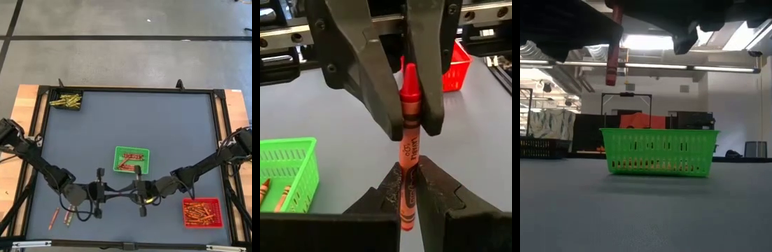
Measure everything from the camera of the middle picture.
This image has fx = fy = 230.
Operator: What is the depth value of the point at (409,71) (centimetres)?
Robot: It's about 8.3 cm away.
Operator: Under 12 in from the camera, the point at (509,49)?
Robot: Yes.
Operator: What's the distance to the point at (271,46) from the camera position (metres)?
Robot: Somewhere near 0.125 m.
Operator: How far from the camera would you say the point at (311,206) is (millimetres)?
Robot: 244 mm.
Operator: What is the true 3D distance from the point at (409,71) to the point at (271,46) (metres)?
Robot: About 0.088 m, straight-line.
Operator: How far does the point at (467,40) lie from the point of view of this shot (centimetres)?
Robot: I'd estimate 15.3 cm.
